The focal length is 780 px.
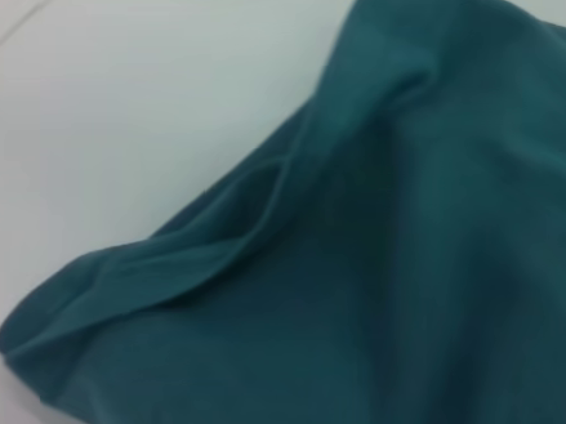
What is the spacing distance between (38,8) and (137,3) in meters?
0.057

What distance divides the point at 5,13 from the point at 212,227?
21.1 cm

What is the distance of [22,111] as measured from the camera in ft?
1.278

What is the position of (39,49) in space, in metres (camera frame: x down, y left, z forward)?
(-0.086, 0.129, 0.419)

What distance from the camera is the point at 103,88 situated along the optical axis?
39.6 centimetres

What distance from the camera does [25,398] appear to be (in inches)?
11.42

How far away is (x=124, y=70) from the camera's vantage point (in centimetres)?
40.3

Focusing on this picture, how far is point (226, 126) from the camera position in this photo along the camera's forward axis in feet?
1.214

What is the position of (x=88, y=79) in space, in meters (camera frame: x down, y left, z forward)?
(-0.068, 0.099, 0.401)

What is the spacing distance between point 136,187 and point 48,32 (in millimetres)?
131

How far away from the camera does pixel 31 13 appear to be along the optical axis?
44.0 centimetres

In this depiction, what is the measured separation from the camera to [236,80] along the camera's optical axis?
1.279 feet

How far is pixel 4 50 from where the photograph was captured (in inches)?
16.57

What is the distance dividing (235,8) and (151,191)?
0.132m

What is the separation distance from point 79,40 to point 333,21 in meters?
0.136

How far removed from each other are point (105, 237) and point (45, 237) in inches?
1.03

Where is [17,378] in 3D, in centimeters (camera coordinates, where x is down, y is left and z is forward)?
(6.2, 9.9, 29.5)

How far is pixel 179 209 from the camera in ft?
1.114
